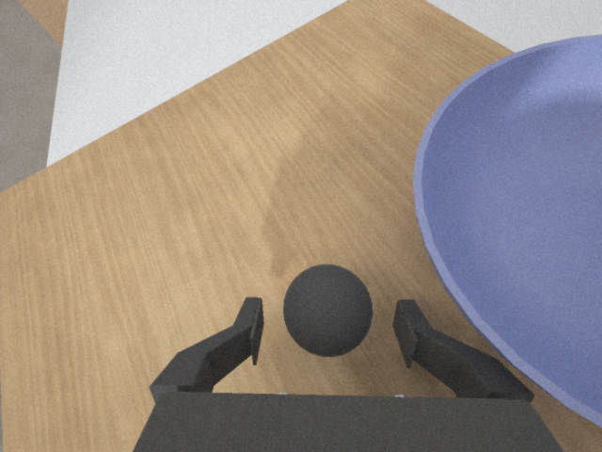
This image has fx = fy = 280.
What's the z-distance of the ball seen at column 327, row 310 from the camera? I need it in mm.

109

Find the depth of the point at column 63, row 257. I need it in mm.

191

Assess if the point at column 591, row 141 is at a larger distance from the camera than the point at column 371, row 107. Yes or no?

no

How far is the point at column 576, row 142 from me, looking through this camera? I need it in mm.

148

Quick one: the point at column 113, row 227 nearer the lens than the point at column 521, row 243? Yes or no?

no

